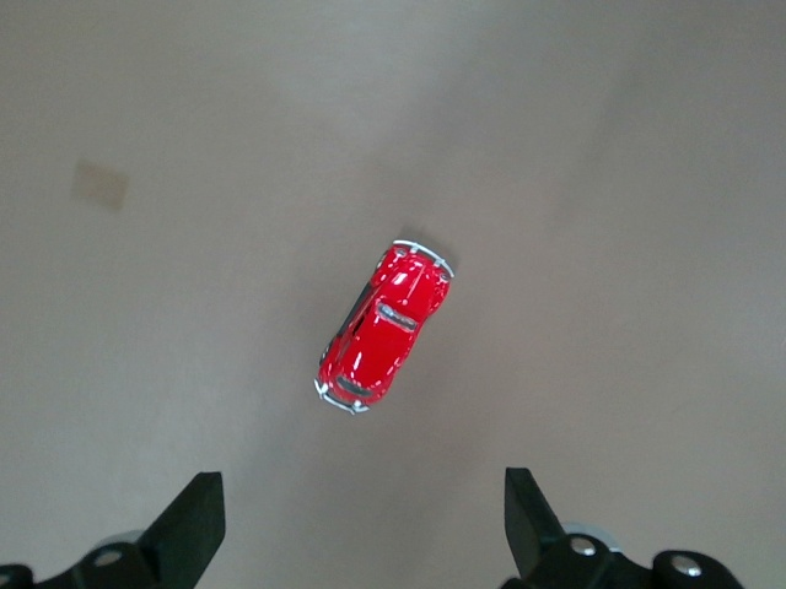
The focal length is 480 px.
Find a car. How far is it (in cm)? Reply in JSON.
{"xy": [385, 325], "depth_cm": 28.0}
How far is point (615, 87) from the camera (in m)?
0.290
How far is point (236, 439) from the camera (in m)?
0.322
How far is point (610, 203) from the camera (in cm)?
30.6
